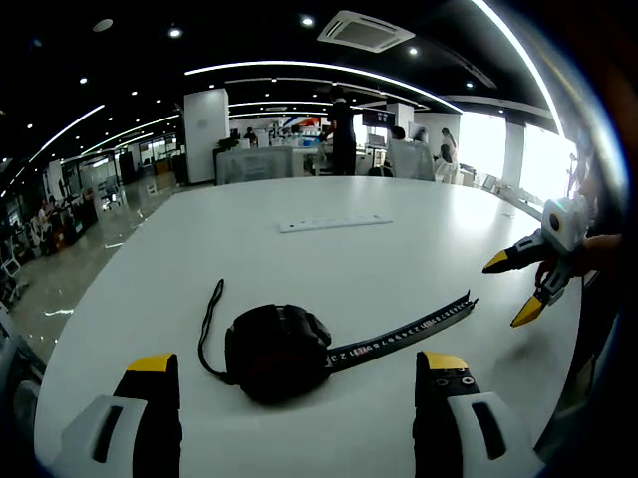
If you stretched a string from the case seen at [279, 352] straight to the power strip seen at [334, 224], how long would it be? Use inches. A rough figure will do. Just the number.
15
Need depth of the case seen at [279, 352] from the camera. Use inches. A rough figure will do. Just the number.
5
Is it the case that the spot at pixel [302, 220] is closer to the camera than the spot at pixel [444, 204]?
yep
